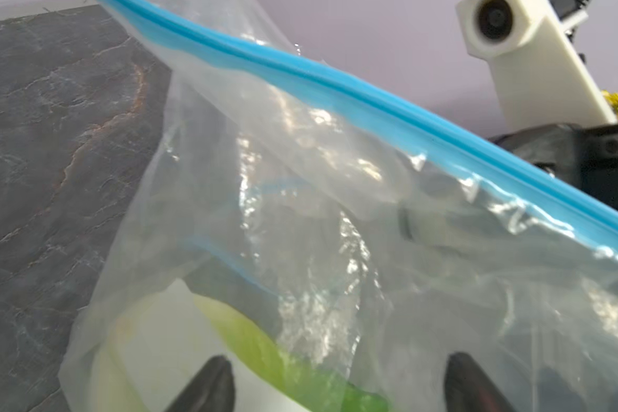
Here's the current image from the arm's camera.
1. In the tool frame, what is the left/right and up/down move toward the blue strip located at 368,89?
0.9 cm to the right, 6.5 cm up
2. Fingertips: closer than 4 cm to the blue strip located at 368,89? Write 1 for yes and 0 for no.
0
